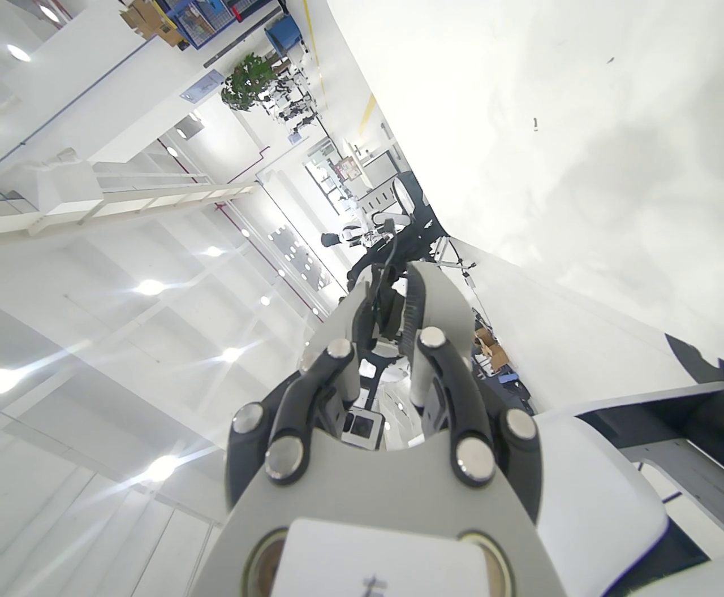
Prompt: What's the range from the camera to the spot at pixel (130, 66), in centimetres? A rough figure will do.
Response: The spot at pixel (130, 66) sits about 350 centimetres away.

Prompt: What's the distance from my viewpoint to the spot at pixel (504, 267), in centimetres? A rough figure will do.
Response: The spot at pixel (504, 267) sits about 232 centimetres away.

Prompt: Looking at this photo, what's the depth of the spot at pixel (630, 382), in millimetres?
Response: Somewhere near 1520 millimetres.

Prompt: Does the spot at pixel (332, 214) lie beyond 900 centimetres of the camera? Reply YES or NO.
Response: NO

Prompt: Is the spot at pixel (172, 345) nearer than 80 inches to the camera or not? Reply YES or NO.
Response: NO

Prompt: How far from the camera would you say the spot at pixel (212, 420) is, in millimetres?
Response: The depth is 4054 millimetres.

